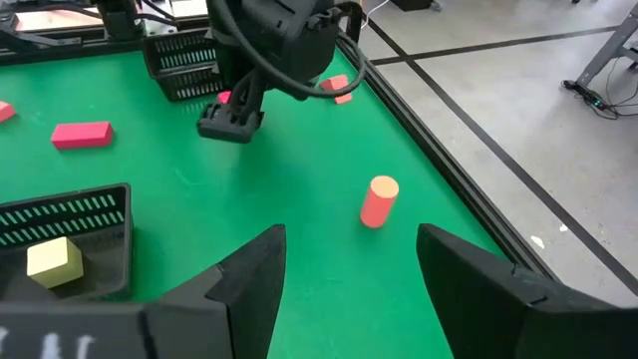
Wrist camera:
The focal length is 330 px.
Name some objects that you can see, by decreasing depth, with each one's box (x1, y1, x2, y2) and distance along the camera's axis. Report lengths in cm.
- red block: [0, 102, 16, 123], 42.2 cm
- red block: [51, 122, 114, 150], 40.2 cm
- black plastic basket: [0, 183, 133, 301], 32.6 cm
- red cylinder block: [360, 176, 399, 228], 32.6 cm
- yellow cube block: [27, 237, 84, 288], 27.7 cm

